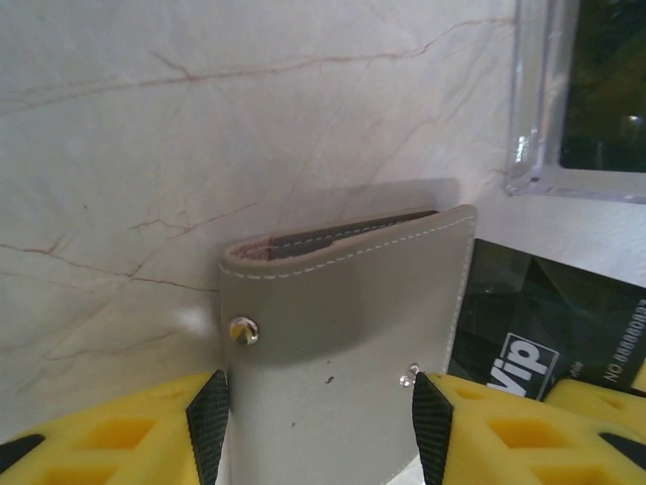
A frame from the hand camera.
Is it the case that pixel [584, 276] lies farther from the camera than pixel [181, 79]? Answer: Yes
Find the depth of pixel [316, 107]. Spell it out. Answer: Nine centimetres
Need depth of pixel [176, 391] from the camera. Spell it out. Answer: Eight centimetres
